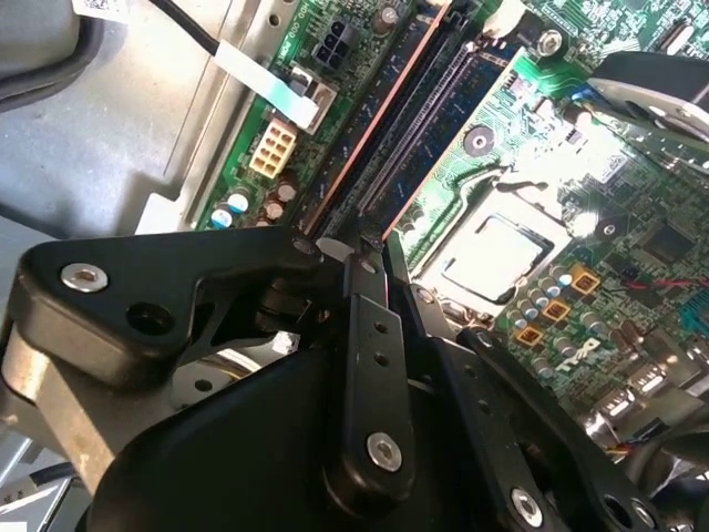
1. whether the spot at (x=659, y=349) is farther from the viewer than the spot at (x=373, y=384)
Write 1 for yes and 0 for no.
1
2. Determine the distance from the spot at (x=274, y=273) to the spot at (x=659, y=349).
roughly 22.2 cm
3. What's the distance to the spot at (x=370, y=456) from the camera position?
roughly 6.2 cm
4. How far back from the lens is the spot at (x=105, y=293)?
roughly 7.0 cm
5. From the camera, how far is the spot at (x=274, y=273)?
roughly 10.3 cm
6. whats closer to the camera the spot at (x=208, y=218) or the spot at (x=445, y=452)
the spot at (x=445, y=452)
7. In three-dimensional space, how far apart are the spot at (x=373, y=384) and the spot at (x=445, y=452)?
roughly 1.8 cm
